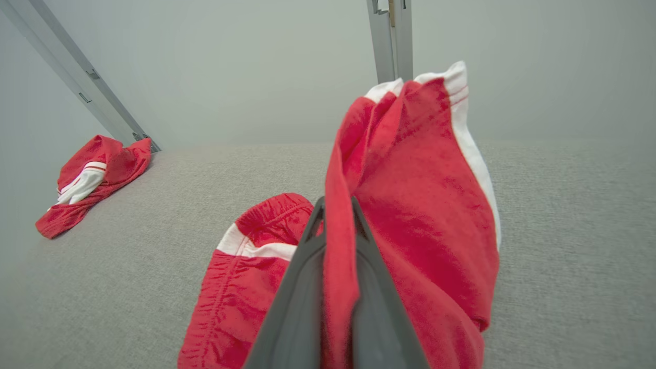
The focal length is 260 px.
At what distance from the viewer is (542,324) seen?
0.158 meters

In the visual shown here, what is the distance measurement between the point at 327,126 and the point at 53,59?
87.7cm

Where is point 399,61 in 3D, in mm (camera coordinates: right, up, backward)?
(150, 256, -533)

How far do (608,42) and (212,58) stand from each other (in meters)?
0.820

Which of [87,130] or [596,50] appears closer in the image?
[596,50]

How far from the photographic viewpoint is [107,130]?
2.901ft

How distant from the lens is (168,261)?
27.7 cm

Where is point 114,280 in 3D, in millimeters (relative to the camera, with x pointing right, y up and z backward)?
(-237, -107, -279)

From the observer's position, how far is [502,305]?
0.562 feet

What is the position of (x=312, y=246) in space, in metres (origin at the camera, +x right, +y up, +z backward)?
(-0.005, -0.019, -0.078)

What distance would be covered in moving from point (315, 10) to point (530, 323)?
0.587 m

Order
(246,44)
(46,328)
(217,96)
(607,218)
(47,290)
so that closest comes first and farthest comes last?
(607,218), (46,328), (47,290), (246,44), (217,96)

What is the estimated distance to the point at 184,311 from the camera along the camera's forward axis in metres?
0.227

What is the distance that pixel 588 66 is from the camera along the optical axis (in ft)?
1.390

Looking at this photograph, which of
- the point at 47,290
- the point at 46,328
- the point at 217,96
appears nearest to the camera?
the point at 46,328

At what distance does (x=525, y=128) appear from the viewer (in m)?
0.534

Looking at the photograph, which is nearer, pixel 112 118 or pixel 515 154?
pixel 515 154

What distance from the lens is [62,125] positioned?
2.517 ft

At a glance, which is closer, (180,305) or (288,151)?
(180,305)

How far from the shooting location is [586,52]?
1.355 ft

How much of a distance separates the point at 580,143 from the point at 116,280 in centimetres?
52.9

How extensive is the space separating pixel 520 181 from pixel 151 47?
92.1 cm

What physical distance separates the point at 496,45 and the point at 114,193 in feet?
2.395
